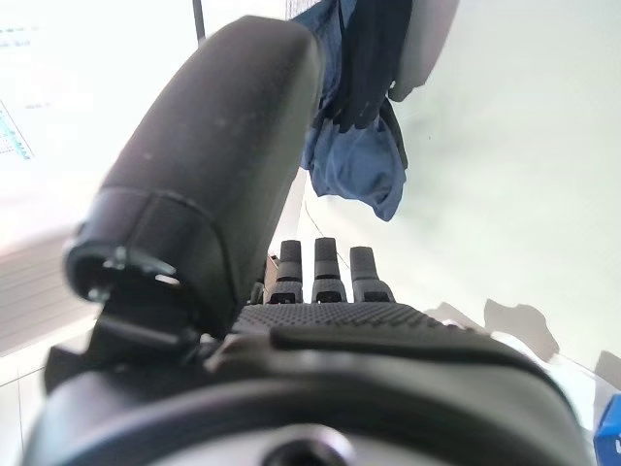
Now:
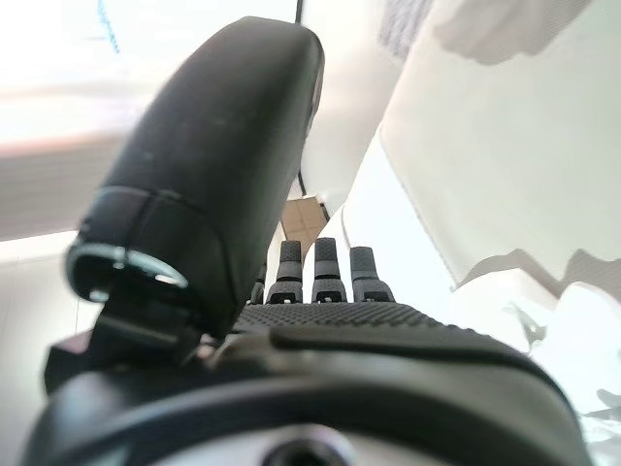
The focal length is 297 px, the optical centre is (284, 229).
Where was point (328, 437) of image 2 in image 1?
moved
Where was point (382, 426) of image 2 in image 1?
on the gripper
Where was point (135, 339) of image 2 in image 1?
on the gripper
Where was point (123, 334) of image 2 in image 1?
on the gripper
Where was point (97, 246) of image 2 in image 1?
on the gripper
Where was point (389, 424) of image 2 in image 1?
on the gripper
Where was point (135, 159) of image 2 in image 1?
on the gripper
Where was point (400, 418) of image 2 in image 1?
on the gripper
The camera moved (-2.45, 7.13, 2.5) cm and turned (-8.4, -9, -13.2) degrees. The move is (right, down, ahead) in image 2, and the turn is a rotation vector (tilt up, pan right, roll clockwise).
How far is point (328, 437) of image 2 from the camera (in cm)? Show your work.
In image 1: it moved, so can't triangulate
Estimated depth ≈ 4.8 cm
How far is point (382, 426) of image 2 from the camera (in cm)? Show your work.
In image 1: it moves with the camera, so can't triangulate
Estimated depth ≈ 4.8 cm
